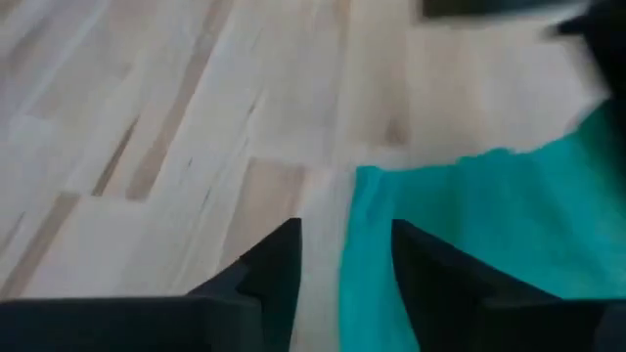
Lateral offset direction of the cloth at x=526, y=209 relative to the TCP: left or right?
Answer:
Right
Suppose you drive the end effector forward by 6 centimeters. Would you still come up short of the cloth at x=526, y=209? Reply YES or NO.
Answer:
NO
